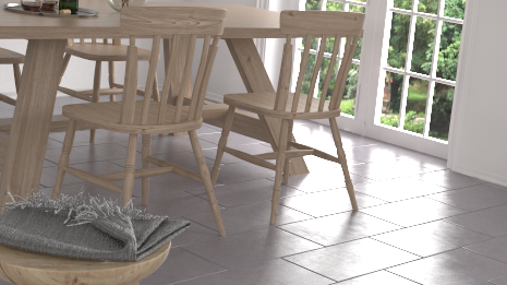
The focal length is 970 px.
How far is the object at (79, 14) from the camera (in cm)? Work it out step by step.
Edges: (2, 7), (98, 14)
True span ≈ 41.7 cm
Apparent span = √((98 - 2)² + (14 - 7)²) = 96 px
Depth = focal length × true span / apparent span = 970 × 41.7 / 96 = 421.3 cm
